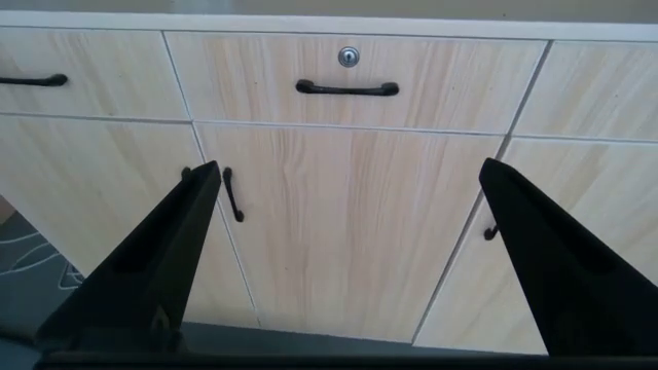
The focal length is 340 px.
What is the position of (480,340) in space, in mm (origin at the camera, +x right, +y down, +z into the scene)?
(454, 463, 985)

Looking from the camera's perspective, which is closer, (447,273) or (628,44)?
(628,44)

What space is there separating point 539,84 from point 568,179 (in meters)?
0.20

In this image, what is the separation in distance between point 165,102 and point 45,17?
0.15m

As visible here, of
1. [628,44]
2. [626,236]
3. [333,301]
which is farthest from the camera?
[333,301]

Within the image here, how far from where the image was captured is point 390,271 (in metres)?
0.73

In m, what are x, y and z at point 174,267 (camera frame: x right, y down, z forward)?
(-0.039, 0.021, 0.085)

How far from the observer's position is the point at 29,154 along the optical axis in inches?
21.09

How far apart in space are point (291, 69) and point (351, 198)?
9.66 inches

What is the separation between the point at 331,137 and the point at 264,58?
0.14 m

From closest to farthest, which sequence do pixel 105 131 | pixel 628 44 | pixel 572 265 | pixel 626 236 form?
1. pixel 572 265
2. pixel 628 44
3. pixel 105 131
4. pixel 626 236

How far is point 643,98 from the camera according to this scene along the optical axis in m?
0.43

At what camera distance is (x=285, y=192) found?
562 mm

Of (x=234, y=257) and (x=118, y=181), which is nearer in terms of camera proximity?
(x=118, y=181)

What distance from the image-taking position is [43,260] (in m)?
1.32

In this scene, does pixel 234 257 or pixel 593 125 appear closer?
pixel 593 125

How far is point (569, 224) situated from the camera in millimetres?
88

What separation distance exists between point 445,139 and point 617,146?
0.26 metres

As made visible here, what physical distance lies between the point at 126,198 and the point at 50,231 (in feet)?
0.80

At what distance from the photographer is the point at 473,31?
0.38 metres

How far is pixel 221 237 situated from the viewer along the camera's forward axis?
2.169 ft

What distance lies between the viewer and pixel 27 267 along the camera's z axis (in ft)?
4.27

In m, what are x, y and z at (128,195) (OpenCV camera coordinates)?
(-0.350, 0.020, 0.587)
